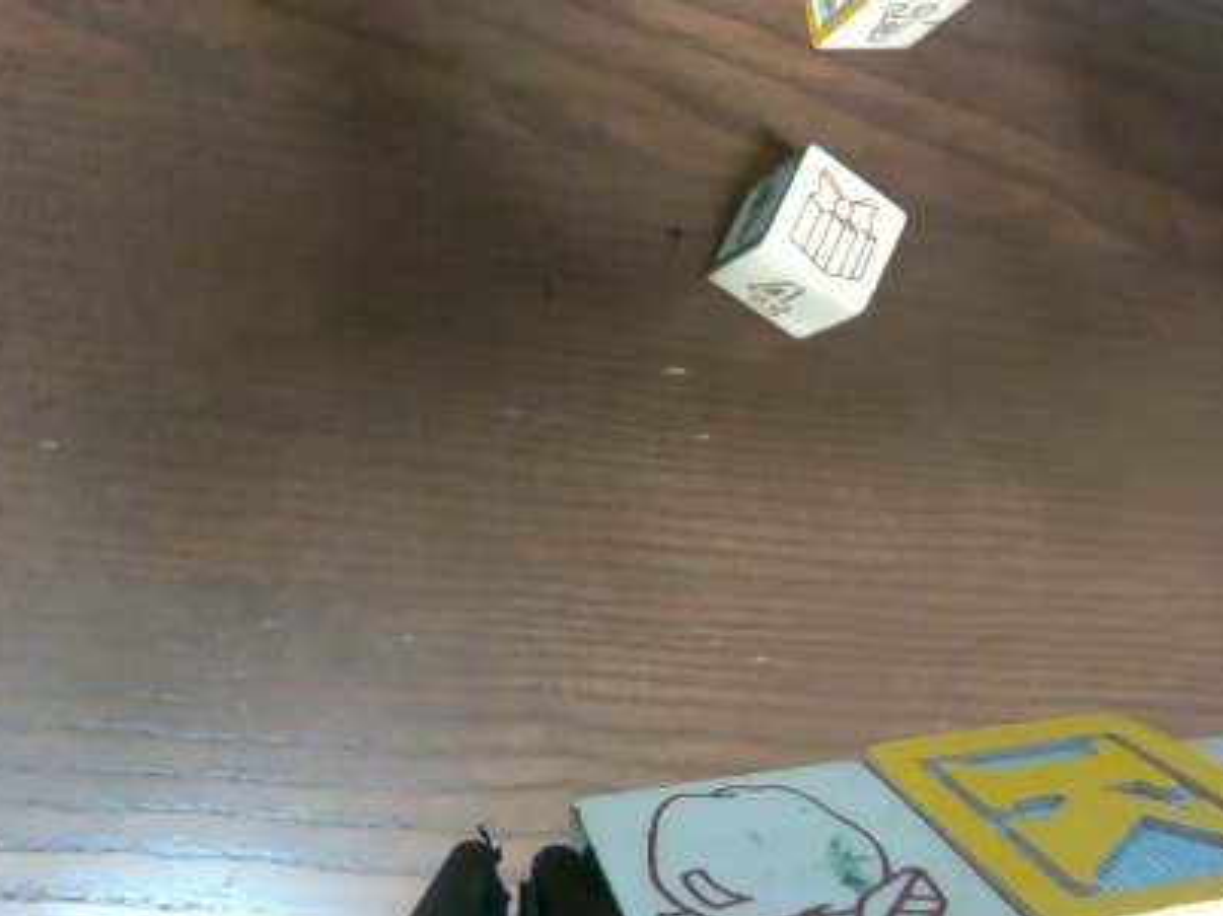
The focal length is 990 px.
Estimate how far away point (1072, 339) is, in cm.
28.4
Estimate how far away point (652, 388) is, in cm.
24.5
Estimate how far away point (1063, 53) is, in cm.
28.6
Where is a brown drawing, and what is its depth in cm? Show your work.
Location: (780, 884)
Opposite edges: (652, 877), (929, 877)
Size in the image = 929 - 652 = 277 px
Actual size ~ 2.4 cm
Depth = focal length * actual size / size in the image = 990 * 2.4 / 277 = 8.6 cm
